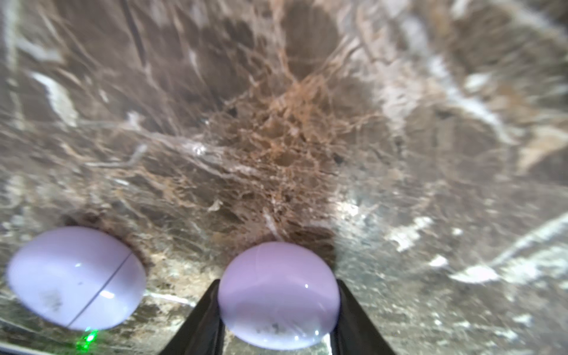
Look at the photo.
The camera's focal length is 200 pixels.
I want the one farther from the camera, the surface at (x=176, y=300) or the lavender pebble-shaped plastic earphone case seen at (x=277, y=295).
The farther one is the surface at (x=176, y=300).
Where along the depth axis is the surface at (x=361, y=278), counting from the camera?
0.097 m.
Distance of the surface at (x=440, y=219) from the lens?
Its depth is about 0.080 m.
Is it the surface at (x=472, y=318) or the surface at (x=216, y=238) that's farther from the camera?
I'd go with the surface at (x=472, y=318).
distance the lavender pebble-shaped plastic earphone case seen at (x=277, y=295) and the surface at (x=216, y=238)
I'd say 0.036 m.
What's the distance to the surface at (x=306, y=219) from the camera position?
Approximately 0.082 m.
